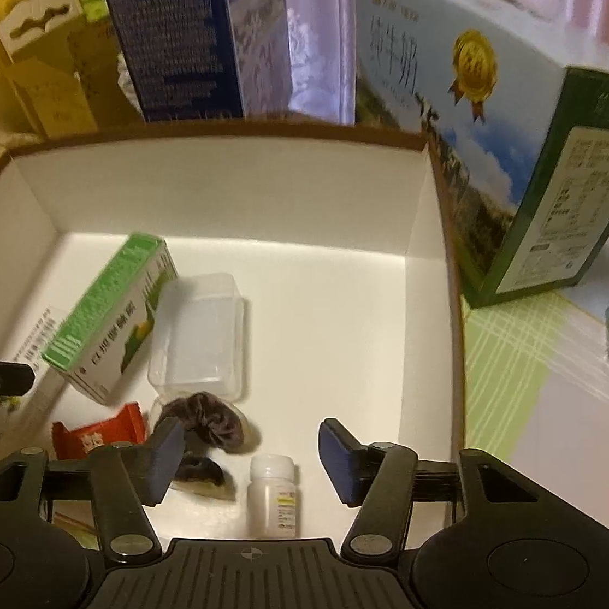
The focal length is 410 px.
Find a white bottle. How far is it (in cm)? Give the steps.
Position in the image: (272, 496)
Edge pixels: (247, 496), (299, 496)
Size in pixels = 299 - 247 = 52 px
Physical size ≈ 2.9 cm
Depth = focal length · physical size / size in pixels = 410 · 2.9 / 52 = 22.9 cm
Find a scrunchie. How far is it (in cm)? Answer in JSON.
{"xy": [208, 421], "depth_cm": 22.7}
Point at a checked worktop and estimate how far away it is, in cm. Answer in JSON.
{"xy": [542, 377], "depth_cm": 23.8}
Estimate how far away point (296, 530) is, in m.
0.216
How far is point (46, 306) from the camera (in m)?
0.335
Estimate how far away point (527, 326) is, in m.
0.261
